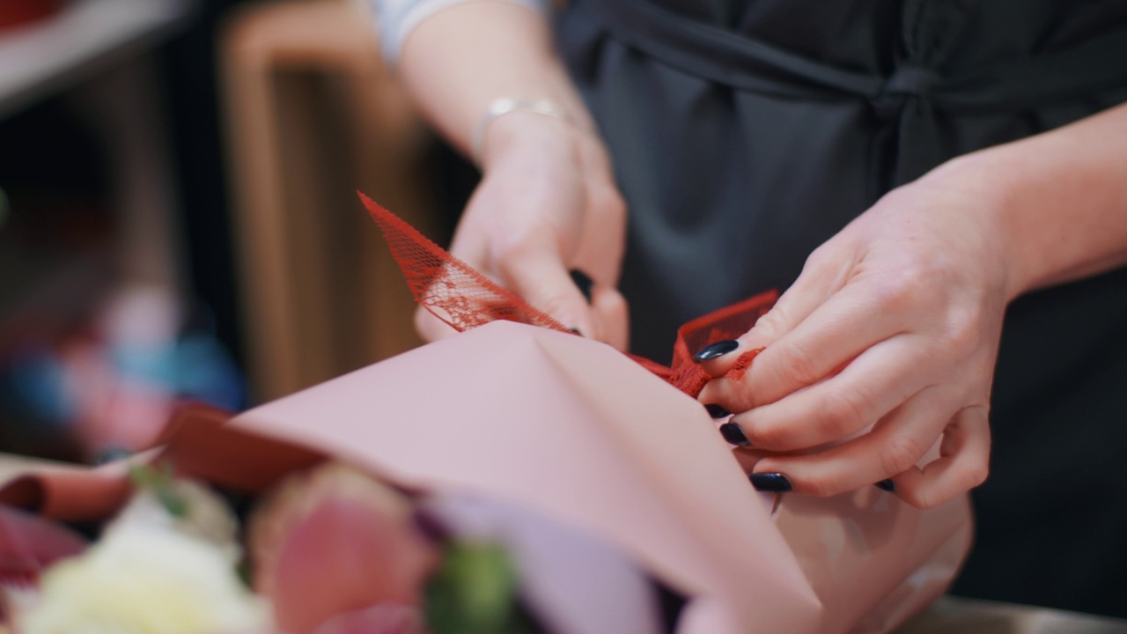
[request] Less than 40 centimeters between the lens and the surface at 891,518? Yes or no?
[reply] No
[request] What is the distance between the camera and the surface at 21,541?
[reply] 44.4 centimeters
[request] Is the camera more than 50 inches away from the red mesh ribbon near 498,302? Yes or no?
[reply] No
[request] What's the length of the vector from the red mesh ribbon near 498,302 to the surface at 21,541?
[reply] 20.5 centimeters
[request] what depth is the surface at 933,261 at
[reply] 54.4 centimeters
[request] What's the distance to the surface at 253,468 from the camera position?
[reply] 45.0 centimeters
